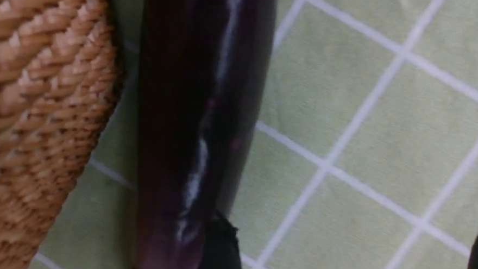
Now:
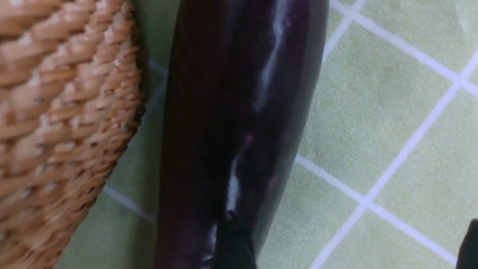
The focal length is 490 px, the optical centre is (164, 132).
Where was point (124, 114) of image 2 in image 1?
[102, 85]
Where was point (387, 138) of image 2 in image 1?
[341, 106]
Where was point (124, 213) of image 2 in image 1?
[110, 183]
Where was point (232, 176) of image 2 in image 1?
[200, 139]
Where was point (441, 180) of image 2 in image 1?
[392, 141]
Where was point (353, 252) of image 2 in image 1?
[316, 212]
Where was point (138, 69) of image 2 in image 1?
[113, 47]
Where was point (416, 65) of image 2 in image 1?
[364, 39]
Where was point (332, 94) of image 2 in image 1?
[290, 69]
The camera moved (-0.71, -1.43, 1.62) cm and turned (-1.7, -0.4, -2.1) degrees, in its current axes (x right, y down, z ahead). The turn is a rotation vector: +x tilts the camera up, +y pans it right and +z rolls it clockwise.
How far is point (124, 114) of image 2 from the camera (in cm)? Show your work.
In image 1: (102, 85)
Lens distortion: small
Corrected for the turn = (102, 85) rotated by (1.7, 0.4, 2.1) degrees = (107, 68)
Parallax in y = 68 - 114 = -46 px
Pixels from centre = 68 - 132 = -64 px
Depth = (focal length × move down - pixels from centre × move ahead) / parallax = (490 × (-1.43) - (-64) × 1.62) / (-46) = (-700.7 - (-103.68)) / (-46) = -597.02 / (-46) = 13.0 cm
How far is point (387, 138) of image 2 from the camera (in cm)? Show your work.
In image 1: (341, 106)
Lens distortion: small
Corrected for the turn = (341, 106) rotated by (1.7, 0.4, 2.1) degrees = (346, 98)
Parallax in x = 346 - 387 = -41 px
Pixels from centre = 346 - 164 = 182 px
Depth = (focal length × move right - pixels from centre × move ahead) / parallax = (490 × (-0.71) - 182 × 1.62) / (-41) = (-347.9 - 294.84) / (-41) = -642.74 / (-41) = 15.7 cm
